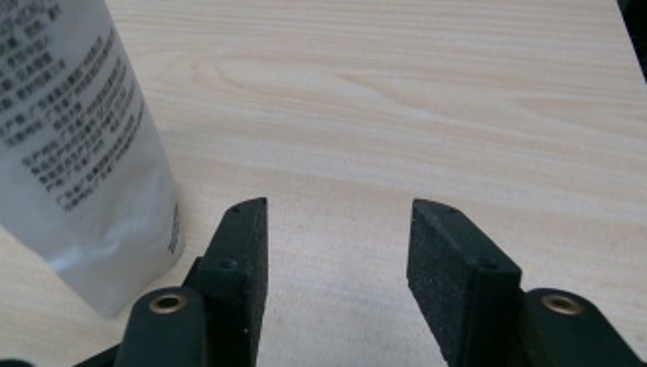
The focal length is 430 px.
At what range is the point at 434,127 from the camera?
19.8 centimetres

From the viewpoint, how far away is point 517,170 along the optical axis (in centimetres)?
17.9

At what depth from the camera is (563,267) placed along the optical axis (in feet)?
0.492

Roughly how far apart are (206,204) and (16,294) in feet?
0.247

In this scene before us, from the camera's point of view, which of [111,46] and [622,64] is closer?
[111,46]

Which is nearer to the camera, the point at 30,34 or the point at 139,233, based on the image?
the point at 30,34

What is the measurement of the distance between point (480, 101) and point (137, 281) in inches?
6.63

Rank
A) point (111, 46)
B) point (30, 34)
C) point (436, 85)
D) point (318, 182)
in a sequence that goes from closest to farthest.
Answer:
point (30, 34) < point (111, 46) < point (318, 182) < point (436, 85)

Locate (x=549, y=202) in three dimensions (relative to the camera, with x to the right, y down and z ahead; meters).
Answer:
(0.087, 0.007, 0.168)

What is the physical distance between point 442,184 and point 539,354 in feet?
0.387

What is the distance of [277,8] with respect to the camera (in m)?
0.272

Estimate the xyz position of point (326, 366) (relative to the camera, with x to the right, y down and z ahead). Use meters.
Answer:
(0.001, 0.056, 0.129)

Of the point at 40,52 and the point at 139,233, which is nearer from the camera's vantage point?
the point at 40,52

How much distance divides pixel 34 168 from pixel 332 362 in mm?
97

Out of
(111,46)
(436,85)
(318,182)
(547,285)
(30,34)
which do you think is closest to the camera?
(30,34)

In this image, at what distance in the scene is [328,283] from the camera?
14.8cm

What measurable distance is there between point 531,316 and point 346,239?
96 millimetres

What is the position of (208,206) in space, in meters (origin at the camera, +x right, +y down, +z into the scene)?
(-0.047, 0.009, 0.172)

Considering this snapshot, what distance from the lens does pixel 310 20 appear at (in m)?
0.261

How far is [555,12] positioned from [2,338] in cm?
30.9

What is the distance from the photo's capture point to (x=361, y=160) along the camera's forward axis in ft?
0.609

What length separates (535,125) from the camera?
0.197m

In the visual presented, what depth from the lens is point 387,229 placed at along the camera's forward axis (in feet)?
0.531
